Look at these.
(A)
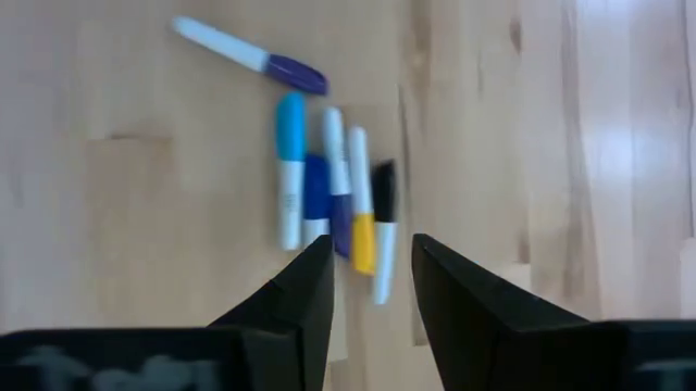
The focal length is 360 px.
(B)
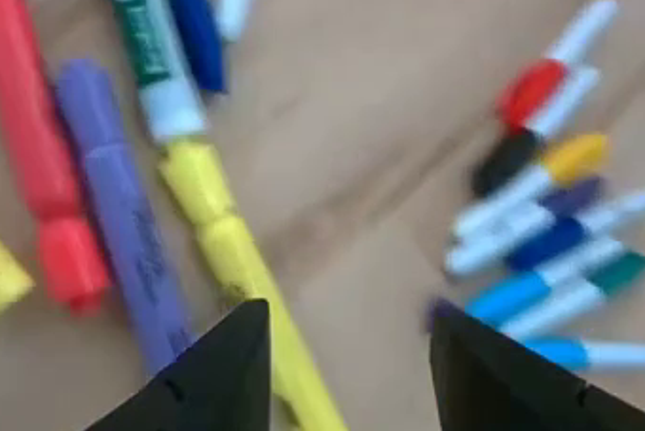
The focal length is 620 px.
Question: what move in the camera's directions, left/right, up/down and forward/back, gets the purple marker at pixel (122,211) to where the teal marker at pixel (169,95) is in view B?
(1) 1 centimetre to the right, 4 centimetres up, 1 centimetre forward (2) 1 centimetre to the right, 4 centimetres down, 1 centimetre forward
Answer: (1)

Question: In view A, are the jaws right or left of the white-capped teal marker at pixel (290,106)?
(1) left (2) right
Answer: (2)

